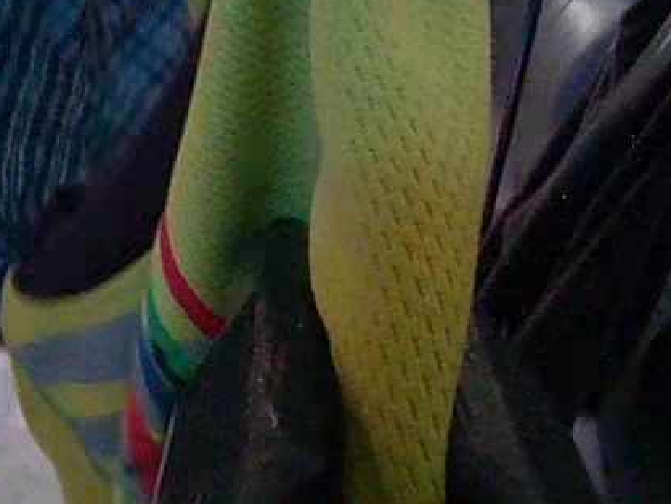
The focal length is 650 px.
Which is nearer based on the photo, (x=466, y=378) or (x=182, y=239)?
(x=466, y=378)

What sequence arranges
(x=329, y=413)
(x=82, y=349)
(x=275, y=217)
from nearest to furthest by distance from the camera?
(x=329, y=413) → (x=275, y=217) → (x=82, y=349)

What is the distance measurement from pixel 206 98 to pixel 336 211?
0.108ft

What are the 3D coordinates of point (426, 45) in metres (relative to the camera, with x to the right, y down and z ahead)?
(0.009, -0.020, 0.063)

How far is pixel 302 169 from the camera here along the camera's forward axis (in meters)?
0.09

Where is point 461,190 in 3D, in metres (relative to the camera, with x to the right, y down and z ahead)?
(0.012, -0.006, 0.061)

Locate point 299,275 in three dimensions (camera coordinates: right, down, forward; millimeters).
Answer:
(-4, 3, 72)

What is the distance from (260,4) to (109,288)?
0.241 ft

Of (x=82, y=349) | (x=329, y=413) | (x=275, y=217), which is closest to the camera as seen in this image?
(x=329, y=413)

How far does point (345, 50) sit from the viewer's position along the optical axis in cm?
6.2

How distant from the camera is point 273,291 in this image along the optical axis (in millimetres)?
70

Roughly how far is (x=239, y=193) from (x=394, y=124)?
0.04 meters

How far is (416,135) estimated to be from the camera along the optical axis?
0.198 feet

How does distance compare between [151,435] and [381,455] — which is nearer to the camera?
[381,455]

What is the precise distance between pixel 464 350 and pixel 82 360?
3.94 inches

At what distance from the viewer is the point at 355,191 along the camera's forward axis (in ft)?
0.20

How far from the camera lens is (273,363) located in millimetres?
61

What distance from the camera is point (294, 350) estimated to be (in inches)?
2.45

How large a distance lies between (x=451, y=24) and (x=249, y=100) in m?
0.03

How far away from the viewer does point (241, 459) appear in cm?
5.5

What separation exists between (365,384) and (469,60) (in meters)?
0.03

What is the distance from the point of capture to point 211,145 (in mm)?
88

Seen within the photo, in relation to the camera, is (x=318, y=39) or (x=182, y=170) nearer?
(x=318, y=39)
